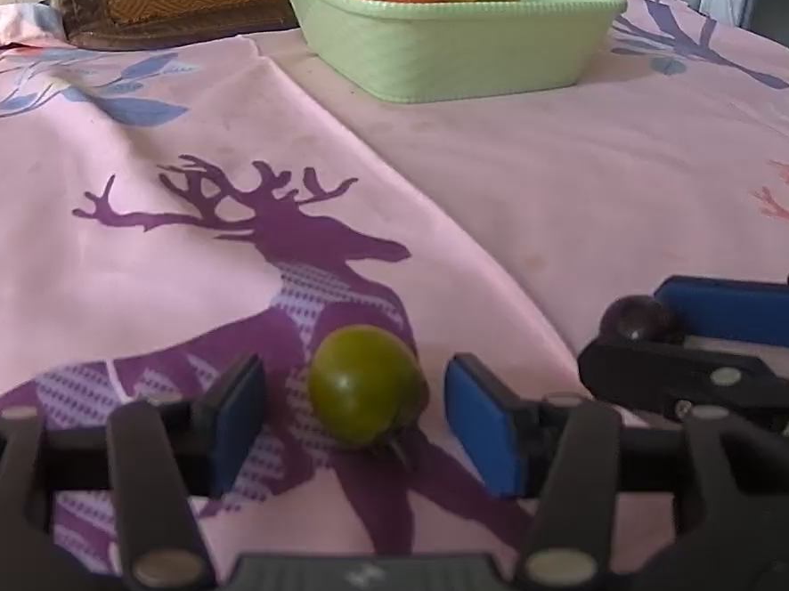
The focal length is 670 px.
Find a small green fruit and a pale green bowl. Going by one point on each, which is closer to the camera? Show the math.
Small green fruit: at (366, 381), depth ≈ 14.3 cm
Pale green bowl: at (395, 52), depth ≈ 30.4 cm
Compare the depths: 14.3 < 30.4
Answer: small green fruit
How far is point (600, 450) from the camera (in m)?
0.083
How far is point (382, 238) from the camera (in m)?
0.223
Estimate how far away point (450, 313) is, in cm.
19.2
